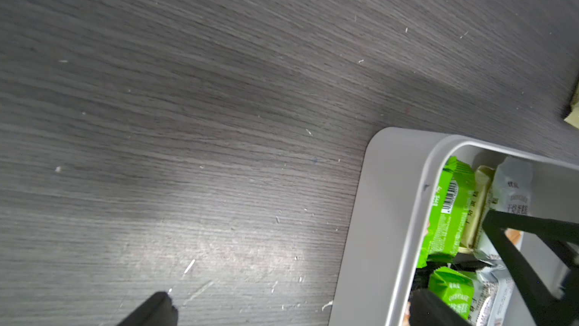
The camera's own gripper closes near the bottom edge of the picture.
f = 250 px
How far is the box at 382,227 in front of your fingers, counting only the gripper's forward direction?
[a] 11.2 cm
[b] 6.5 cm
b

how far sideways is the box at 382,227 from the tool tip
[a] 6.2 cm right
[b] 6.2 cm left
a

